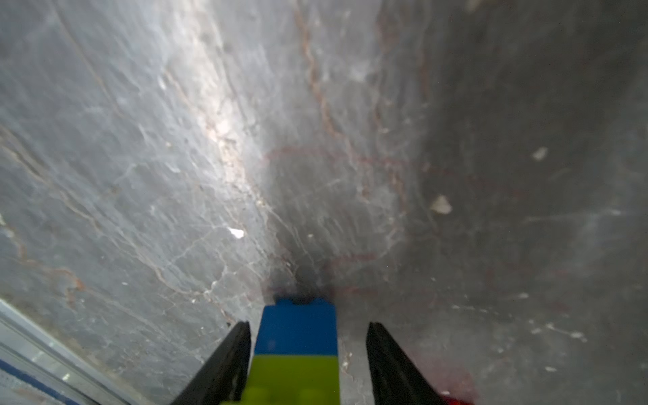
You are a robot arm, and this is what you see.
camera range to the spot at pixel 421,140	6 cm.
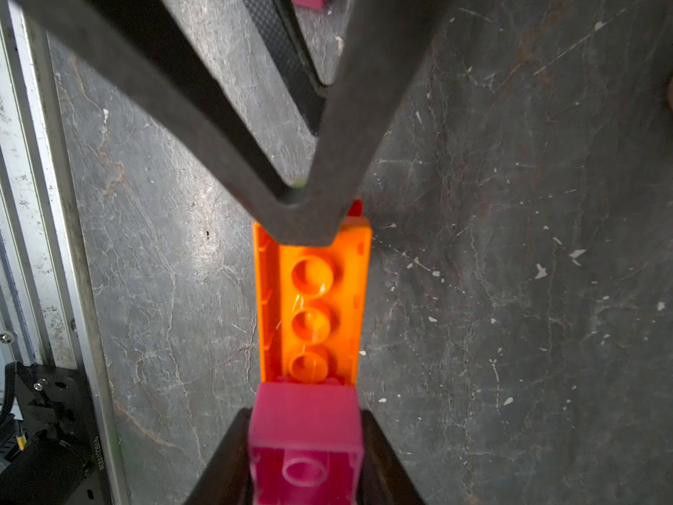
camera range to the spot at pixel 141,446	28 cm.
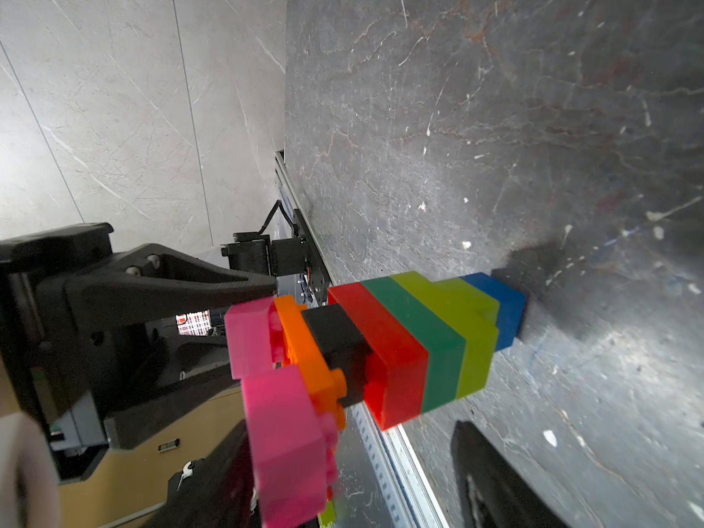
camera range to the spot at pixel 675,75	10 cm.
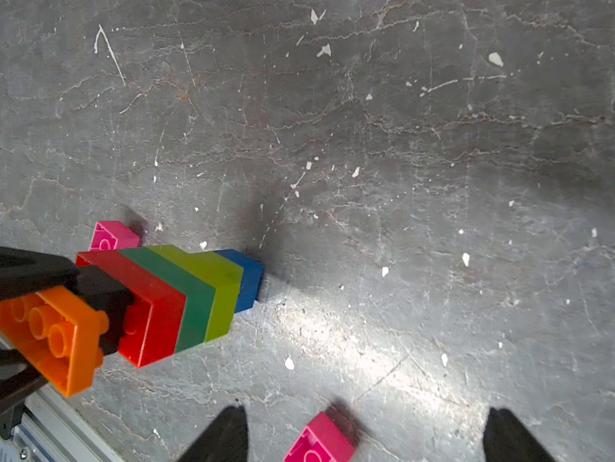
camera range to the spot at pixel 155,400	35 cm.
